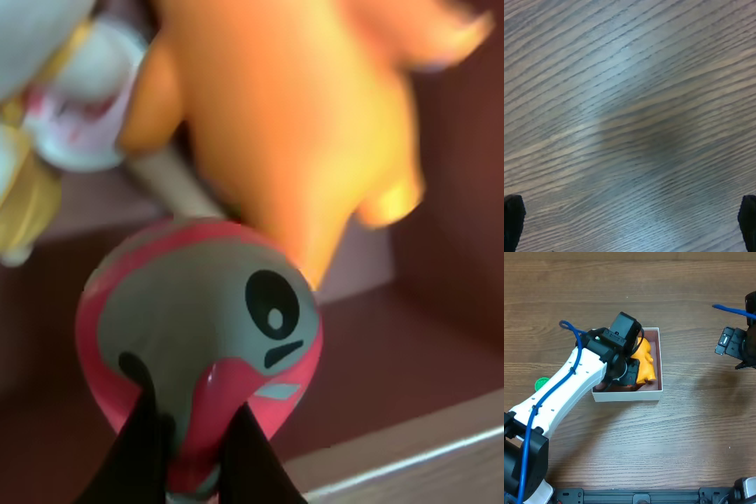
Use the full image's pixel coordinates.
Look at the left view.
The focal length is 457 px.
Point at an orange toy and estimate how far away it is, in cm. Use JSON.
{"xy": [294, 112], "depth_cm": 11.8}
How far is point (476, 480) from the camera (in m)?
0.248
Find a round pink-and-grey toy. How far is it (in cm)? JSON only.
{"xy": [203, 322], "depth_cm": 8.5}
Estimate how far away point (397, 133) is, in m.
0.124
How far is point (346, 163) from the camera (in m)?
0.123
